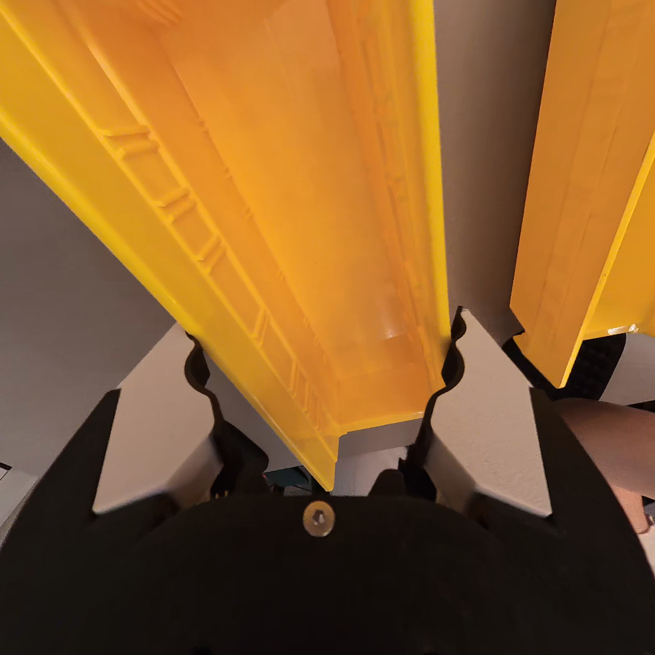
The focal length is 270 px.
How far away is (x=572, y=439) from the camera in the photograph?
6.8 centimetres

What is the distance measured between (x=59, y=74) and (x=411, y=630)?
0.495 feet

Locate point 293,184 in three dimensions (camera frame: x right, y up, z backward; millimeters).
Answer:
(-21, 89, -170)

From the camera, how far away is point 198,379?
10.0 cm

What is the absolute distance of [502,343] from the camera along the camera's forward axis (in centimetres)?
31.9

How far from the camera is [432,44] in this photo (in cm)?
6.8

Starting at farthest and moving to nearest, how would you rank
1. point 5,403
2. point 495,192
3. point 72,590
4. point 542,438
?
point 5,403
point 495,192
point 542,438
point 72,590

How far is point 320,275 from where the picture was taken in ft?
0.681

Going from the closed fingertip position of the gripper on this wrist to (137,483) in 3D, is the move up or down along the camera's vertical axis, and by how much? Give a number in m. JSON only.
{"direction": "down", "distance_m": 0.048}

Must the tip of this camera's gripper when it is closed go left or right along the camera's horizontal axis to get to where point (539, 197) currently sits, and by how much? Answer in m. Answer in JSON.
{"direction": "right", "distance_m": 0.155}

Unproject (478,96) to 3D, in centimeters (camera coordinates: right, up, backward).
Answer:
(10.0, 15.2, -18.1)

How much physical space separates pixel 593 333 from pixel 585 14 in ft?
0.719

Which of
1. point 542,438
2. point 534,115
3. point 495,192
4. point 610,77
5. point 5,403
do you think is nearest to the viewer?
point 542,438

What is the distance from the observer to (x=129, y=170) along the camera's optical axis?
9.4 centimetres

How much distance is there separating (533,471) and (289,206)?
0.175 meters

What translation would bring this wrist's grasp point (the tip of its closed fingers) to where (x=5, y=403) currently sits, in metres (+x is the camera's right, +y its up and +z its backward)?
(-0.454, -0.122, -0.235)

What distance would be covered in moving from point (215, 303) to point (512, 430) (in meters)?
0.115

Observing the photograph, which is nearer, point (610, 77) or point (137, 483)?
point (137, 483)

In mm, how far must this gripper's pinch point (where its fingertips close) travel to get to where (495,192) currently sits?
175

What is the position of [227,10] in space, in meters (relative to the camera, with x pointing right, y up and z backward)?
(-0.046, 0.146, -0.126)

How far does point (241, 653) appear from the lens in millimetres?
37

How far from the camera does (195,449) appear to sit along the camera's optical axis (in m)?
0.066

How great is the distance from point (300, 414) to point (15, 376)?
16.56 inches

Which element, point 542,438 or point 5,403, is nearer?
point 542,438

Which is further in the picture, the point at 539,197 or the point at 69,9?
the point at 539,197

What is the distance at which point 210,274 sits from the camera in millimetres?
122

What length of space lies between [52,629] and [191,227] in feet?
0.385
